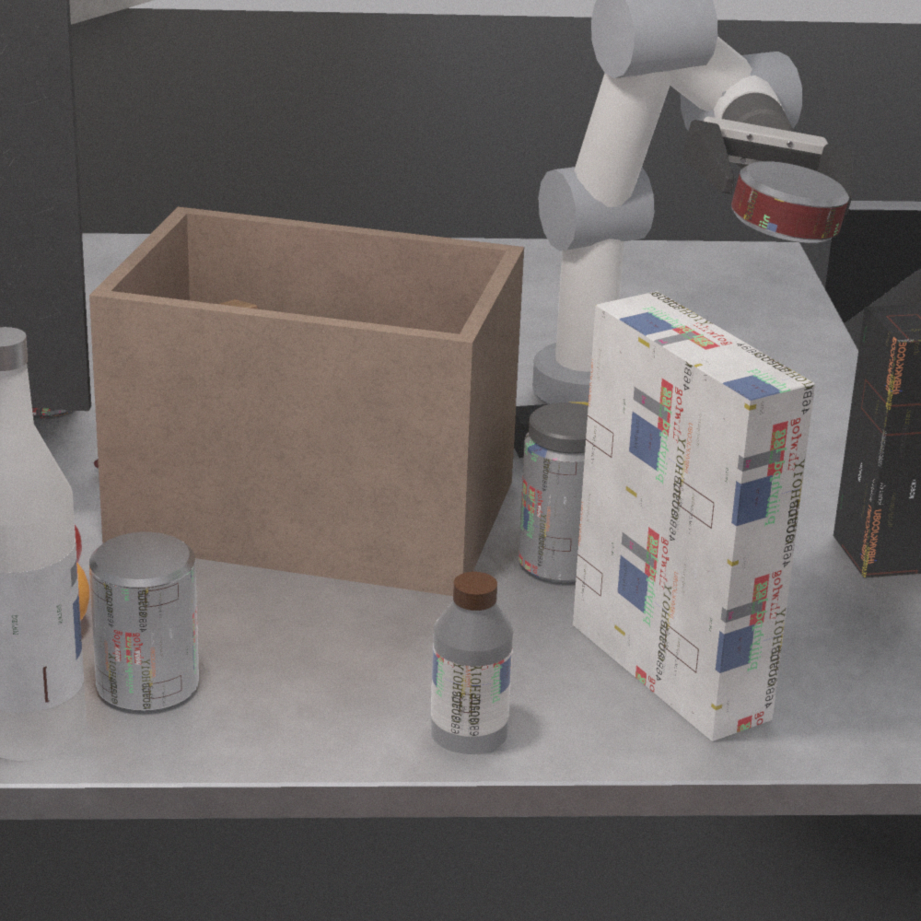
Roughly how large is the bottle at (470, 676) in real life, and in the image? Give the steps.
Physical size ≈ 13.0 cm
Endpoints: (468, 753), (475, 572)
Apparent size = √((475 − 468)² + (753 − 572)²) = 181 px
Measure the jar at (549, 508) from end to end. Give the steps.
Physical size ≈ 14.1 cm
Endpoints: (545, 579), (557, 403)
Apparent size = √((557 − 545)² + (579 − 403)²) = 176 px
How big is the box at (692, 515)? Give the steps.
Physical size ≈ 28.5 cm
Endpoints: (678, 713), (706, 321)
Apparent size = √((706 − 678)² + (713 − 321)²) = 393 px
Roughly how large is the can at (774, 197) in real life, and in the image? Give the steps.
Physical size ≈ 8.3 cm
Endpoints: (736, 188), (843, 216)
Apparent size = √((843 − 736)² + (216 − 188)²) = 111 px
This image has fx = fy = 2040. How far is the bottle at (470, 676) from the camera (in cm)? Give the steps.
Depth = focal length × physical size ÷ apparent size = 2040 × 13.0 ÷ 181 = 146.5 cm
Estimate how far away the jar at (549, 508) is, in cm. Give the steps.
Depth = focal length × physical size ÷ apparent size = 2040 × 14.1 ÷ 176 = 163.4 cm
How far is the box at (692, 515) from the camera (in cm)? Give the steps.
Depth = focal length × physical size ÷ apparent size = 2040 × 28.5 ÷ 393 = 147.9 cm
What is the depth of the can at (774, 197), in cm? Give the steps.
Depth = focal length × physical size ÷ apparent size = 2040 × 8.3 ÷ 111 = 152.5 cm
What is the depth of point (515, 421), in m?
1.83
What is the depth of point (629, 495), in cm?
146.8
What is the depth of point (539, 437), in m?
1.58
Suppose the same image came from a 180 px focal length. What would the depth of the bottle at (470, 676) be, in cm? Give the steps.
Depth = focal length × physical size ÷ apparent size = 180 × 13.0 ÷ 181 = 12.9 cm
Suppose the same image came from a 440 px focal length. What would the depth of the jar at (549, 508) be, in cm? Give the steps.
Depth = focal length × physical size ÷ apparent size = 440 × 14.1 ÷ 176 = 35.2 cm
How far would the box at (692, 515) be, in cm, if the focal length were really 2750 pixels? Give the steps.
Depth = focal length × physical size ÷ apparent size = 2750 × 28.5 ÷ 393 = 199.4 cm
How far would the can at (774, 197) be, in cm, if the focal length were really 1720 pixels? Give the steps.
Depth = focal length × physical size ÷ apparent size = 1720 × 8.3 ÷ 111 = 128.6 cm
